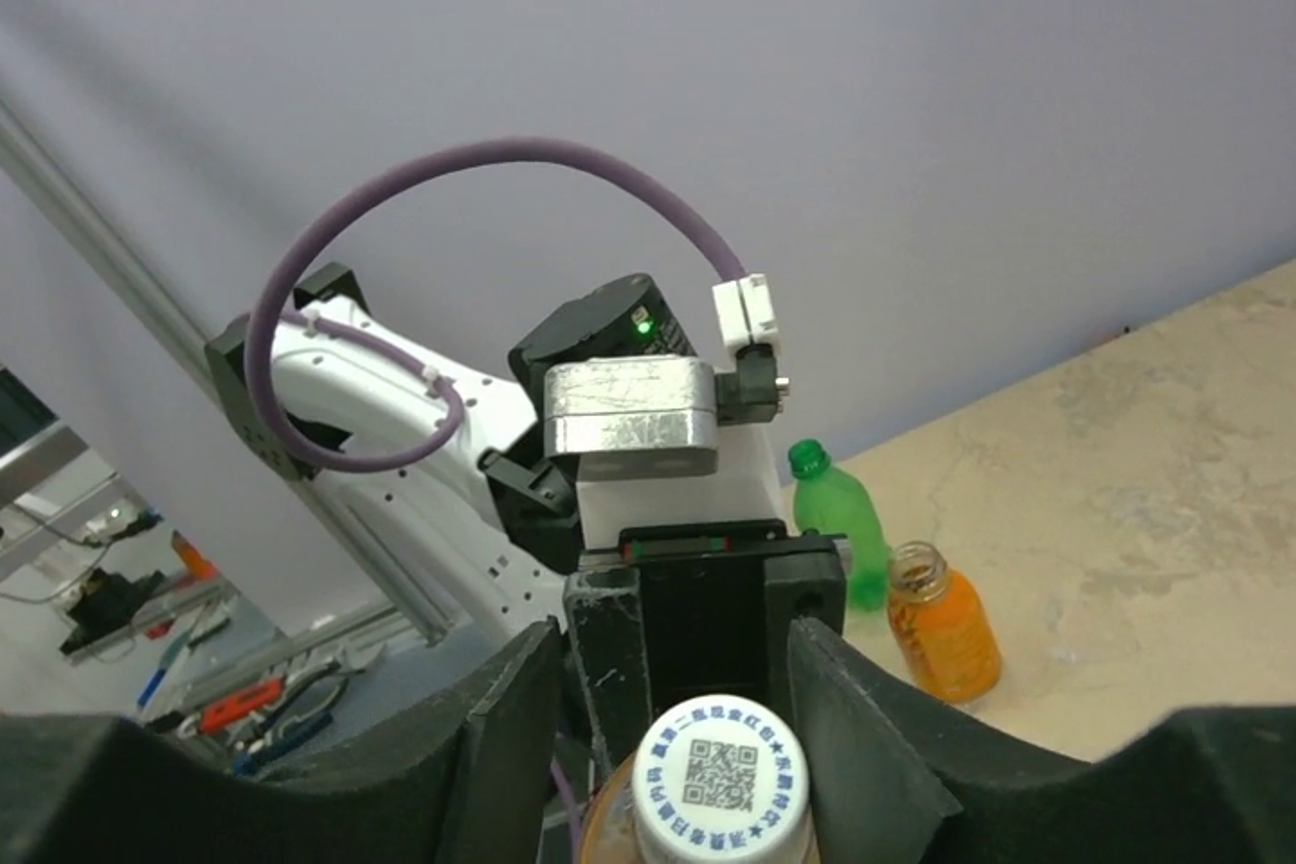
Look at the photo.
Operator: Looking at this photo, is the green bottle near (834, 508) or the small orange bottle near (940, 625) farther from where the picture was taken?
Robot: The green bottle
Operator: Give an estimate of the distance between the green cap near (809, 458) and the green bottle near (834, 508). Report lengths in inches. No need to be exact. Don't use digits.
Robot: Two inches
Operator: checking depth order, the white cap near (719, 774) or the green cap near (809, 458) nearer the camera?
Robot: The white cap
